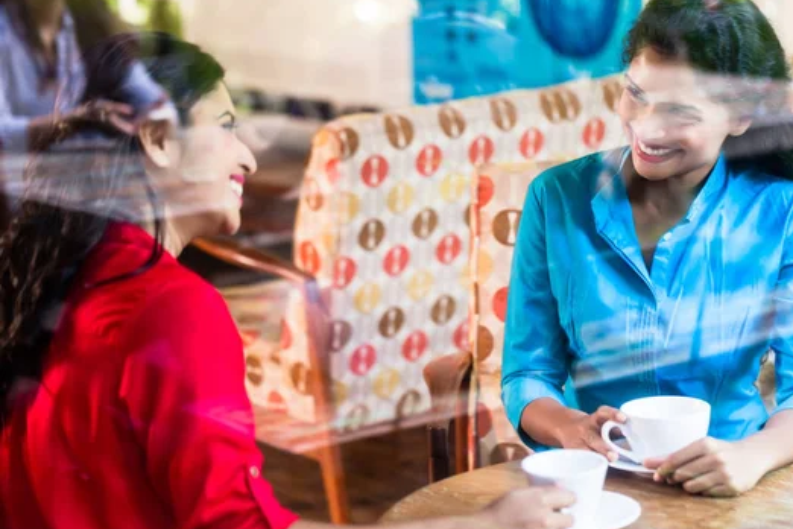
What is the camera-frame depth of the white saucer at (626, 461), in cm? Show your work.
Opposite edges: (610, 461), (653, 472)
Physical span across the view: about 5.3 cm
Apparent span = sqrt((653 - 610)^2 + (472 - 461)^2) = 44 px
Focal length: about 1860 px
Distance from the camera = focal length * physical span / apparent span = 1860 * 5.3 / 44 = 224.0 cm
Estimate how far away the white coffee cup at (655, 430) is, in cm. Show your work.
Opposite edges: (601, 436), (710, 407)
Physical span across the view: about 13.3 cm
Apparent span = sqrt((710 - 601)^2 + (436 - 407)^2) = 113 px
Distance from the camera = focal length * physical span / apparent span = 1860 * 13.3 / 113 = 218.9 cm
